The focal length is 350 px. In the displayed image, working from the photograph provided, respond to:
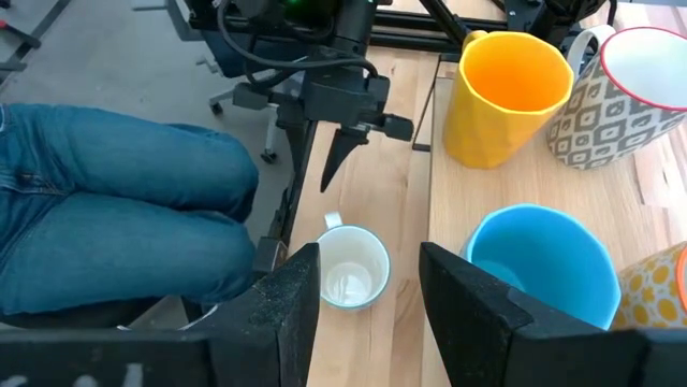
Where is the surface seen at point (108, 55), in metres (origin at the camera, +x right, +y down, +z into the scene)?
(-1.146, -0.706, 1.708)

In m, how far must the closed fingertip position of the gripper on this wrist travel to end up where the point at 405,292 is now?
0.344

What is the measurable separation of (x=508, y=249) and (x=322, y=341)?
0.238m

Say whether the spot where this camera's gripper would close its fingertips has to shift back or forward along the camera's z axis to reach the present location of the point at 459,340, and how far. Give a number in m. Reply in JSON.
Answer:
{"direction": "back", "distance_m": 0.030}

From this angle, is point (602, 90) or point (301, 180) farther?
point (301, 180)

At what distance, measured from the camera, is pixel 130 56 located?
1.701 meters

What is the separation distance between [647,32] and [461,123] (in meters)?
0.148

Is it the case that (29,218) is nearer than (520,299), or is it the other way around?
(520,299)

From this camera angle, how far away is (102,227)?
1.869ft

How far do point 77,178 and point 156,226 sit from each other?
154mm

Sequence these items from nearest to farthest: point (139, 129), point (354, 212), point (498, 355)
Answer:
1. point (498, 355)
2. point (354, 212)
3. point (139, 129)

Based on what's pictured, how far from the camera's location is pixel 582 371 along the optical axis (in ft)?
0.147

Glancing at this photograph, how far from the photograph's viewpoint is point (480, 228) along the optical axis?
0.706ft

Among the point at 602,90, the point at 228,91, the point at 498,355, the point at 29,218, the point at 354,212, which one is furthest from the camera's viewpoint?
the point at 228,91

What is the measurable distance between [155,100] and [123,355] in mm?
1803

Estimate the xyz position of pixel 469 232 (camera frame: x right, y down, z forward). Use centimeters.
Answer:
(11.7, 3.2, 31.1)

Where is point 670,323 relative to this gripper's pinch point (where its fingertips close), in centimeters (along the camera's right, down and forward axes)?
(17.9, 5.3, 8.9)

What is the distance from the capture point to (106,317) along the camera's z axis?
25.24 inches

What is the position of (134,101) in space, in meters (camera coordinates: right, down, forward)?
(-0.938, -0.438, 1.577)

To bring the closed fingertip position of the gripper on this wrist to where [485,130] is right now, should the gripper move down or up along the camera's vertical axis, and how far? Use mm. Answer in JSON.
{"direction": "up", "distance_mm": 73}

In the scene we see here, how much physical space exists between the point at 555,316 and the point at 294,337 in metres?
0.049

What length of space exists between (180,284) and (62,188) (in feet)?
0.842

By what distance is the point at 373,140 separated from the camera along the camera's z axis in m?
0.533

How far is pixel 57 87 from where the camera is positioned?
1.620m

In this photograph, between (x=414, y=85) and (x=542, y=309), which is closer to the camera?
(x=542, y=309)

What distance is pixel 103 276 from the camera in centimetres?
56.6

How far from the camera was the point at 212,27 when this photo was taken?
0.649 m
